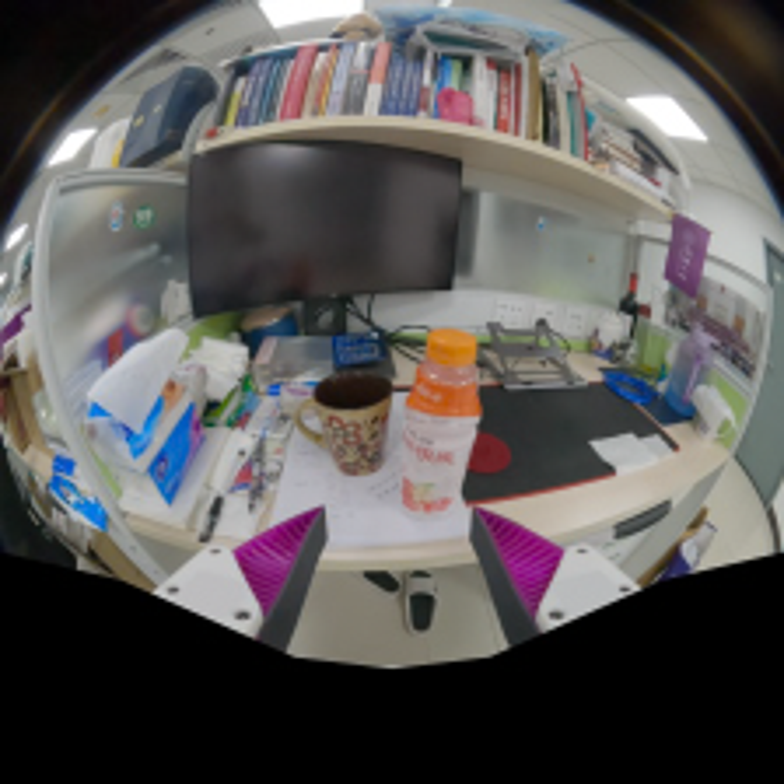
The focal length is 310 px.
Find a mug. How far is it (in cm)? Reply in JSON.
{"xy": [351, 418], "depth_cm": 30.3}
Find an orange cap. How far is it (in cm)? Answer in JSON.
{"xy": [446, 348], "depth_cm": 21.8}
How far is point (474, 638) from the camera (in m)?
0.827
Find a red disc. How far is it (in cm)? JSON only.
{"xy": [491, 456], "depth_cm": 41.1}
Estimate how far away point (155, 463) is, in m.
0.253
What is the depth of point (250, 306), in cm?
50.9
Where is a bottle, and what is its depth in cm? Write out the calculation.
Location: (442, 407)
Opposite edges: (408, 419), (474, 428)
Size in the image = sqrt((474 - 408)^2 + (428 - 419)^2) = 67 px
Real size ≈ 5.3 cm
Distance from the camera = focal length * real size / size in the image = 310 * 5.3 / 67 = 24.5 cm
